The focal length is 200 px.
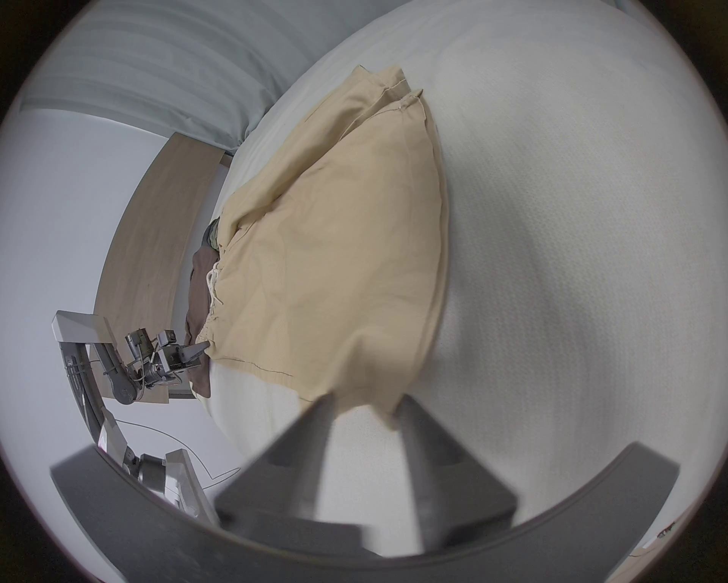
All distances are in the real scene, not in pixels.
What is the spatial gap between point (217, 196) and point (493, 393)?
1.403 meters

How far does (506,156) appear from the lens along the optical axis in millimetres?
86

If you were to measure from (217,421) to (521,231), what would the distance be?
1.974 feet

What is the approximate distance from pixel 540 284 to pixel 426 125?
13.6cm

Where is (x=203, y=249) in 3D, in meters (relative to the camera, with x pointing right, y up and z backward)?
(-0.465, 0.126, -0.467)

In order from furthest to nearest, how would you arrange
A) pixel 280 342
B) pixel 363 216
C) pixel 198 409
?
pixel 198 409 > pixel 280 342 > pixel 363 216

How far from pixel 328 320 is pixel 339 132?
190 millimetres

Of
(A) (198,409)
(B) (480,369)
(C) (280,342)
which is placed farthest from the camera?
(A) (198,409)

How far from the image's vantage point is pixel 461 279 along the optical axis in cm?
9.8

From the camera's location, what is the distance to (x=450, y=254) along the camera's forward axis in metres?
0.100

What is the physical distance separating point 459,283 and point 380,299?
0.143 feet

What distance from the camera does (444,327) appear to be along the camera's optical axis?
0.097m

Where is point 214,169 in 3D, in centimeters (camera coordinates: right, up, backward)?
(-92.4, 76.6, -91.3)

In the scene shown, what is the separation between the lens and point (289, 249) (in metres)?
0.170

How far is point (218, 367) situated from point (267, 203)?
0.360 m

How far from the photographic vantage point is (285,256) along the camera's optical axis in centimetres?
17.3

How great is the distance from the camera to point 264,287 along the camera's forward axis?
0.629 feet

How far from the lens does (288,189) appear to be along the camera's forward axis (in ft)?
0.704

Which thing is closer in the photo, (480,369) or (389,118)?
(480,369)

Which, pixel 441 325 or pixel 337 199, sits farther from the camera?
pixel 337 199

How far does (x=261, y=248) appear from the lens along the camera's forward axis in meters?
0.214

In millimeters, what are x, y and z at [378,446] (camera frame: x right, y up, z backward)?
(11, -101, -108)
